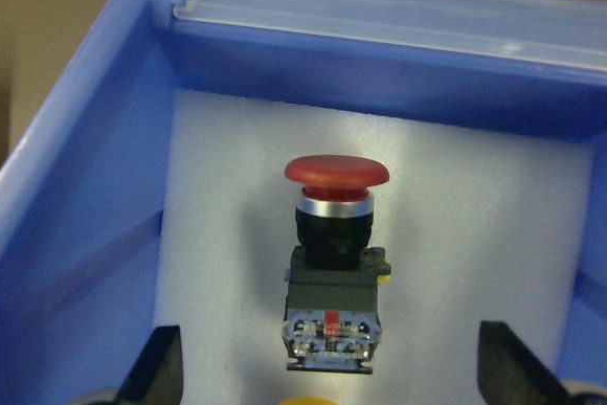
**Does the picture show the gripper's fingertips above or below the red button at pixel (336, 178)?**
Below.

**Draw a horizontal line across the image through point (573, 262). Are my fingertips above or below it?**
Below.

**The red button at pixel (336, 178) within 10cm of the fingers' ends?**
Yes.

